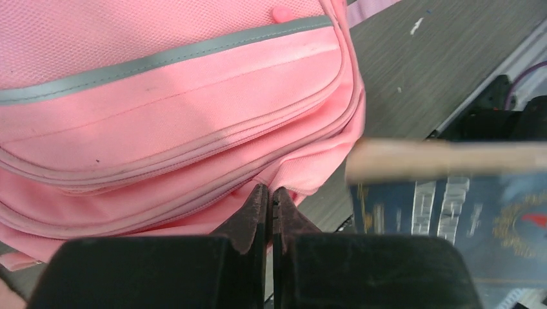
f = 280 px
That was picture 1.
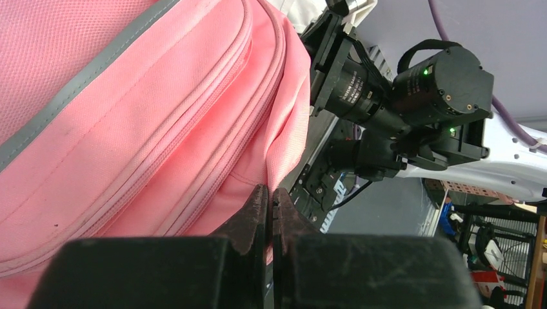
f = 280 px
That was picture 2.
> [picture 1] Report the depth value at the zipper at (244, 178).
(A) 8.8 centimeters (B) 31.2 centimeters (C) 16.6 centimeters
C
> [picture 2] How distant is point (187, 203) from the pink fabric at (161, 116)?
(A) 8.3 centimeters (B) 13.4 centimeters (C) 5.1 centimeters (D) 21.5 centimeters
C
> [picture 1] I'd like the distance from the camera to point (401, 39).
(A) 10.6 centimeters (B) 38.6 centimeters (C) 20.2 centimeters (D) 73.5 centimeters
B
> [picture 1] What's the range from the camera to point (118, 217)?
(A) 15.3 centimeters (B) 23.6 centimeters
A
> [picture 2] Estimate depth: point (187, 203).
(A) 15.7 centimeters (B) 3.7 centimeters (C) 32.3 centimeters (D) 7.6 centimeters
A
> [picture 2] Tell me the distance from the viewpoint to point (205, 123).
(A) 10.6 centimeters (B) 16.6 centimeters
B
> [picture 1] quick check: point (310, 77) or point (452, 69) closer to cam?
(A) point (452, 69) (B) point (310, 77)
B
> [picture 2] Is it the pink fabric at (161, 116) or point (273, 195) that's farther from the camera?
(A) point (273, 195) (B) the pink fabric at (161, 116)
B
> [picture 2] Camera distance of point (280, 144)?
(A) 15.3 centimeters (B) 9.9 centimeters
A
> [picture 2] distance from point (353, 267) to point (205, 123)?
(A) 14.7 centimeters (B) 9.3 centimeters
A
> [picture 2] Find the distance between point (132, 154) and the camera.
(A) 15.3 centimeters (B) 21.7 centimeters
A
